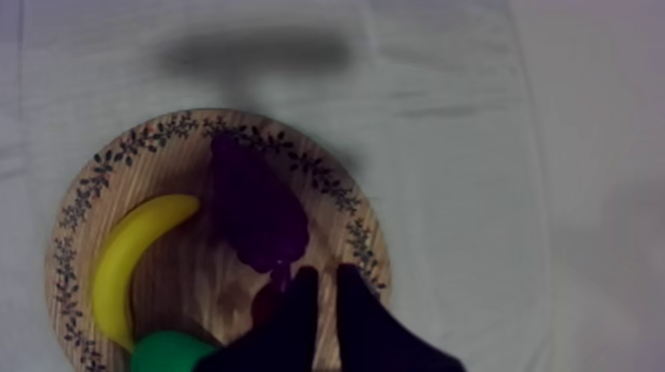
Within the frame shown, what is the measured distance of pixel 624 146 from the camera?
336 mm

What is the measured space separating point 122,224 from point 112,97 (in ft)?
0.351

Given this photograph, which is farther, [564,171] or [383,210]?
[564,171]

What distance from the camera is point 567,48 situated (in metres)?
0.374

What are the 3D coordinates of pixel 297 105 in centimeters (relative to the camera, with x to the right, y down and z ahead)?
(-3.9, -7.0, 32.5)

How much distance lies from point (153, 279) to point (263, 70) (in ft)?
0.653

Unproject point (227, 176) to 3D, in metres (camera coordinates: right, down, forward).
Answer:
(-0.085, -0.008, 0.273)

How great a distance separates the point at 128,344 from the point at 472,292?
0.336m

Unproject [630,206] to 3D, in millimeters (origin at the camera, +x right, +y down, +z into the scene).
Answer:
(318, 21, 339)

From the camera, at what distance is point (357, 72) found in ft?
1.118

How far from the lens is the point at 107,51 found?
0.269 meters

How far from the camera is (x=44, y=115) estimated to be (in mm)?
251

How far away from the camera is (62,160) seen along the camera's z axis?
10.16 inches

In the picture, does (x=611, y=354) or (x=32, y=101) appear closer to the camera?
(x=32, y=101)

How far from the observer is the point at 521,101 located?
1.330 feet

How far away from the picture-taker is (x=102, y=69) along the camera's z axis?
268 millimetres

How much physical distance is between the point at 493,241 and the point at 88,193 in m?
0.392

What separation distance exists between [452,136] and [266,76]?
0.619ft

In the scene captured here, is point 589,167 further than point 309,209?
Yes

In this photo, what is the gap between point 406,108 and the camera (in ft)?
1.169

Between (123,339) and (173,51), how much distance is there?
24.3 centimetres
